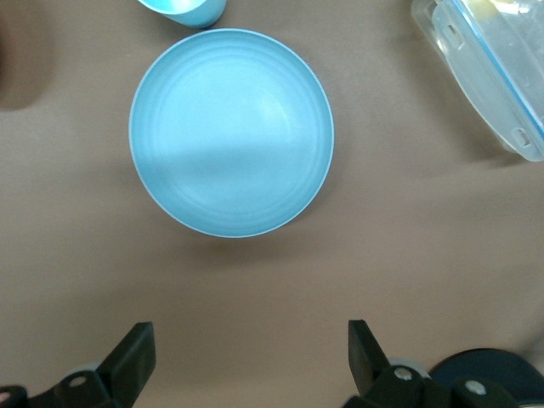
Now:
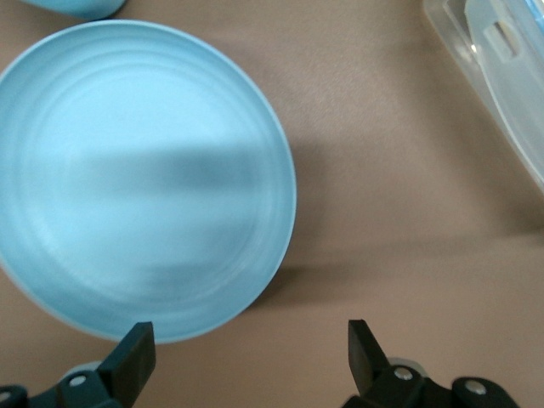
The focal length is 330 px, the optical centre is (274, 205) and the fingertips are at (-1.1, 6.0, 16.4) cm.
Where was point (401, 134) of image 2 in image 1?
[399, 96]
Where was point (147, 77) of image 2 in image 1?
[235, 63]
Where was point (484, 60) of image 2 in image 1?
[445, 47]
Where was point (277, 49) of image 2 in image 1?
[318, 42]
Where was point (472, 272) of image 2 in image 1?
[448, 188]
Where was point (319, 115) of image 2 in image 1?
[345, 84]
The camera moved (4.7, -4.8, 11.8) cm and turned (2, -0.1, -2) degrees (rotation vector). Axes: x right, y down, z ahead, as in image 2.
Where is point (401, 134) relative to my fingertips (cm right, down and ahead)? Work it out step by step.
In image 1: (399, 96)
Lens distortion: small, but the parallax is too slight for a reliable depth
Estimated depth ≈ 21.5 cm
Right of the camera = (x − centre x) × depth ÷ focal length = (401 − 274) × 21.5 ÷ 330 = 8.3 cm
Down from the camera = (y − centre y) × depth ÷ focal length = (134 − 205) × 21.5 ÷ 330 = -4.6 cm
From the fingertips = (right, down, depth) − fingertips = (8.3, -4.6, 21.5) − (-1.1, 6.0, 16.4) = (9.4, -10.6, 5.1) cm
Would the fingertips close on that exact spot? no
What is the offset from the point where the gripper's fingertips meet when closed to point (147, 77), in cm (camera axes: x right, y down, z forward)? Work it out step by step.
In image 1: (235, 63)
Lens distortion: small
Without the rotation = (235, 63) rotated by (-2, 0.1, 2) degrees = (241, 75)
Shift in x = 241 − 147 = 94 px
Pixels from centre = 241 − 274 = -33 px
Depth = (focal length × move right − pixels from centre × move ahead) ÷ shift = (330 × 4.7 − (-33) × 11.8) ÷ 94 = (1551 − (-389.4)) ÷ 94 = 1940.4 ÷ 94 = 20.6 cm
Right of the camera = (x − centre x) × depth ÷ focal length = (147 − 274) × 20.6 ÷ 330 = -7.9 cm
Down from the camera = (y − centre y) × depth ÷ focal length = (77 − 205) × 20.6 ÷ 330 = -8.0 cm
From the fingertips = (right, down, depth) − fingertips = (-7.9, -8.0, 20.6) − (-1.1, 6.0, 16.4) = (-6.8, -14.0, 4.2) cm
Would the fingertips close on that exact spot? no
